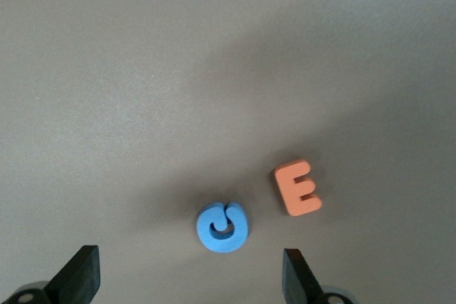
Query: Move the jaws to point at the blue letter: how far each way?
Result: 0.7 inches right, then 0.3 inches up.
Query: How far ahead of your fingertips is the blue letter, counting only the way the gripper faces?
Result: 1.3 inches.
